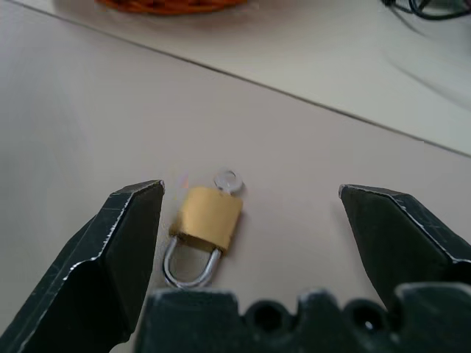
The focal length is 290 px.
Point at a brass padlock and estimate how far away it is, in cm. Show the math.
Position in the image: (204, 223)
Edge pixels: (176, 219), (231, 238)
Size in pixels = sqrt((231 - 176)^2 + (238 - 219)^2) = 58 px
Real size: about 2.2 cm
Depth = focal length * real size / size in pixels = 290 * 2.2 / 58 = 11.0 cm
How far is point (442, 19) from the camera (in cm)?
25.6
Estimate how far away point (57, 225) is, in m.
0.111
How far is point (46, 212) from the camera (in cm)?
11.5
